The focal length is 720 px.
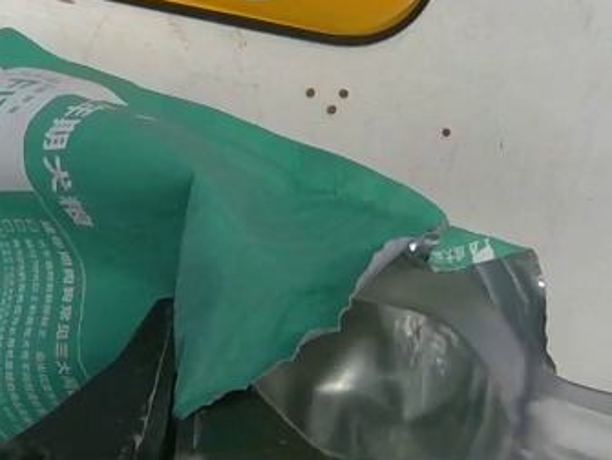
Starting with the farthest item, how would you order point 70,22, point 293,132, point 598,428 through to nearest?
1. point 293,132
2. point 70,22
3. point 598,428

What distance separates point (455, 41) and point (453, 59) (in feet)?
0.052

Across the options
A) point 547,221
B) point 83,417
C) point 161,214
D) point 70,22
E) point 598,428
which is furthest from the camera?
point 547,221

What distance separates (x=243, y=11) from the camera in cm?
51.8

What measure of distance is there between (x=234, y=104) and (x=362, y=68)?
11.6 cm

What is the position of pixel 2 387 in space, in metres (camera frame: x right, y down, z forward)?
(-0.066, 0.034, 0.149)

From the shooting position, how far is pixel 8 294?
15.2cm

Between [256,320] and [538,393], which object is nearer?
[256,320]

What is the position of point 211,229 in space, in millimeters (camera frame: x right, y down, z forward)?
(-17, 0, 125)

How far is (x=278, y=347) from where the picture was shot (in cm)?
10.2

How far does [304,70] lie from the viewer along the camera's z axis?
54.9cm

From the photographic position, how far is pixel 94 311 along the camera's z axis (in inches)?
5.76

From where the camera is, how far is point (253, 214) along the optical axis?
135 mm

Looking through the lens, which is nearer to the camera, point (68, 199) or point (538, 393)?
point (68, 199)

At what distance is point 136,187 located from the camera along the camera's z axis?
140 millimetres

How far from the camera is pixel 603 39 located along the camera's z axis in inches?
27.97

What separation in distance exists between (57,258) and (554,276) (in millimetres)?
584

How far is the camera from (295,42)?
54.6 cm

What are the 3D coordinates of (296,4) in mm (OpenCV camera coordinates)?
(-8, -163, 522)

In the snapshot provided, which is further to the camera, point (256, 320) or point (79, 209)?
point (79, 209)

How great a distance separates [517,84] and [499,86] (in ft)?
0.070

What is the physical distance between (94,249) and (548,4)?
62.6 centimetres

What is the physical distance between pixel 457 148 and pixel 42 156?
50.8 centimetres
